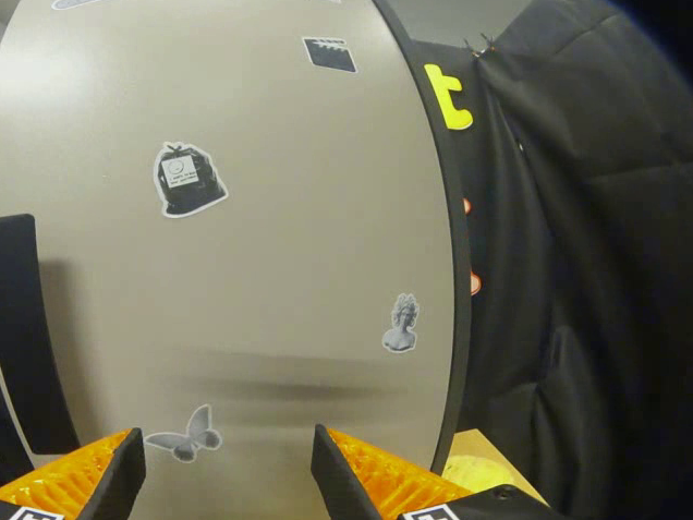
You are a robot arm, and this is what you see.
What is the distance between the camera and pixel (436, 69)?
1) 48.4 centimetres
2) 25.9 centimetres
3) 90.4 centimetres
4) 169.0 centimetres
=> 3
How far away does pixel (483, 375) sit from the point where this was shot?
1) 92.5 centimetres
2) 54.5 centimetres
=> 1
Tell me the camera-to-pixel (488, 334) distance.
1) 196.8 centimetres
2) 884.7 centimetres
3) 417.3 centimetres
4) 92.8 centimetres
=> 4
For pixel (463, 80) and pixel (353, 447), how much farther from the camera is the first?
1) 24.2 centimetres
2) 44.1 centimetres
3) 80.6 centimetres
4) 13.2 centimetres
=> 3
